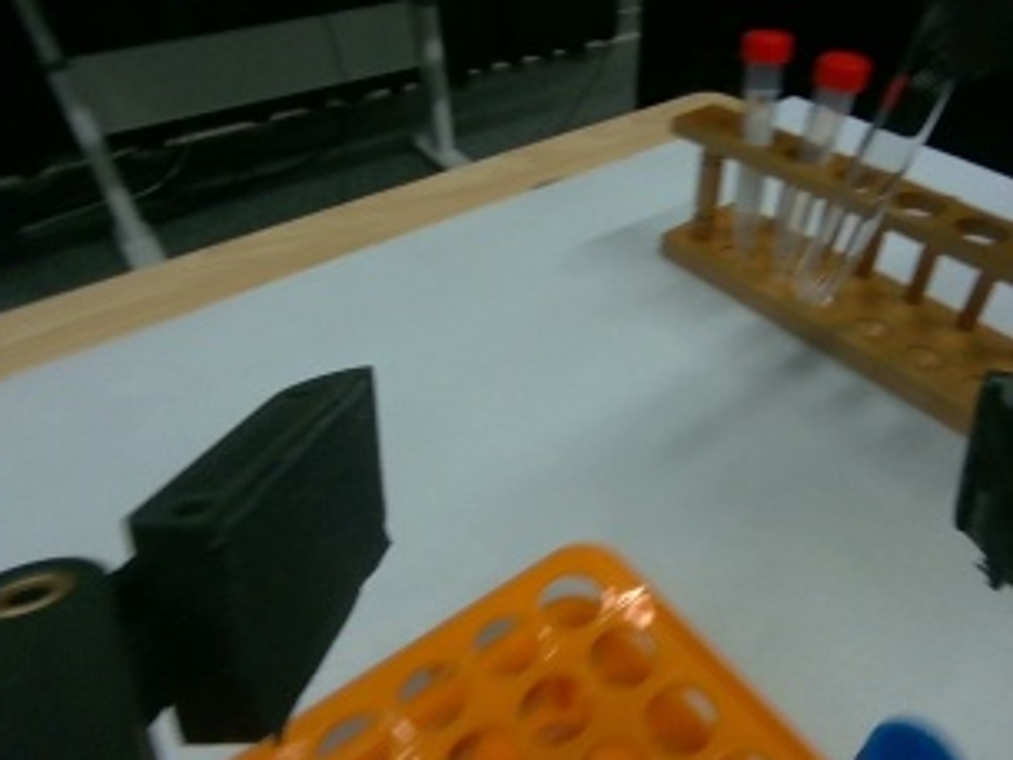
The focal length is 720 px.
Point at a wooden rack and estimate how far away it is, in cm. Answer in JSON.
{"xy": [924, 346], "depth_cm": 35.5}
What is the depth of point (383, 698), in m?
0.185
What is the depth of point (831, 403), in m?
0.345
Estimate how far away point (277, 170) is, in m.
1.868
